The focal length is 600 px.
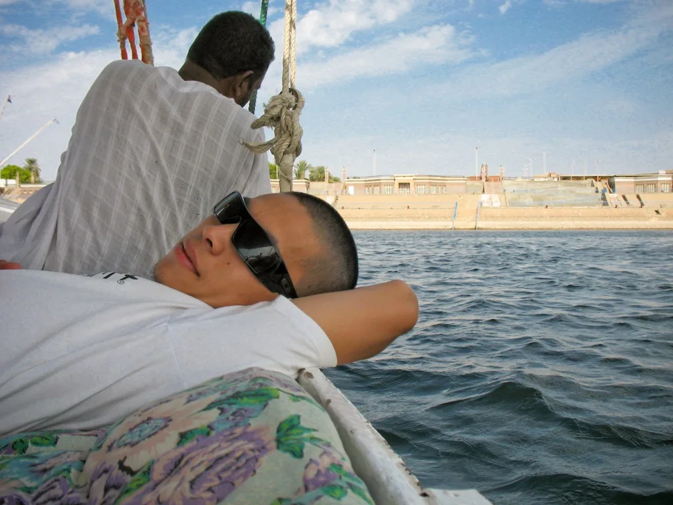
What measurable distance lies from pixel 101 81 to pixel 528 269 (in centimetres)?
1093

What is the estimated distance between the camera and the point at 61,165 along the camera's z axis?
78.7 inches

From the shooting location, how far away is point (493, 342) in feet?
15.2

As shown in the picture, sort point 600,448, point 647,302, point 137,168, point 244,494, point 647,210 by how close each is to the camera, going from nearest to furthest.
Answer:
point 244,494, point 137,168, point 600,448, point 647,302, point 647,210

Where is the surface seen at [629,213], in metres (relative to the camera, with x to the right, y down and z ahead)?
(17.59, -2.34, 35.94)

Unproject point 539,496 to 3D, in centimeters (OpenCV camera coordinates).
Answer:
(70, 84, 207)

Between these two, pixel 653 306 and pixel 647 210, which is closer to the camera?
pixel 653 306

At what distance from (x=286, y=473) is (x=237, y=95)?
1817 mm

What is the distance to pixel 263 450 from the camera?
2.42 feet

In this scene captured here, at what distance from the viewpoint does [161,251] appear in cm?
193

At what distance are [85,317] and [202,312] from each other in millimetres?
210

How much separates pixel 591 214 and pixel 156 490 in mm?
39595

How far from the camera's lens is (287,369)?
1.16m

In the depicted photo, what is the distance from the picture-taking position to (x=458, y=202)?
40.6 metres

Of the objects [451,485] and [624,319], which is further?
[624,319]

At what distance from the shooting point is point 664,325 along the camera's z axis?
17.1ft

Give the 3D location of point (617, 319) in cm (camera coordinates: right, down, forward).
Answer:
(260, 62, 555)

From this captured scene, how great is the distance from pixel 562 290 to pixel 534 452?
19.7 feet

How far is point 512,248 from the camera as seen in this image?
20094mm

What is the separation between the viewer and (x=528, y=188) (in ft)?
154

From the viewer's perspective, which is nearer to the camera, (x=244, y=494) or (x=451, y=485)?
(x=244, y=494)

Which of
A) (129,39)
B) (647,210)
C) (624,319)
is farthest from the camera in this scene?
(647,210)

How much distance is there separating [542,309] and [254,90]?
191 inches
